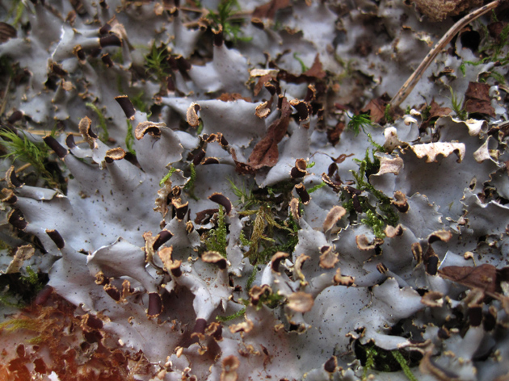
Question: Where along the depth axis is the green moss shoot at 101,122, counting from the camera?
A: 21 cm
B: 11 cm
Answer: B

Question: Where along the depth axis is the withered leaf fragment at 271,140, counting from the camera?
A: 10 cm
B: 18 cm
Answer: A

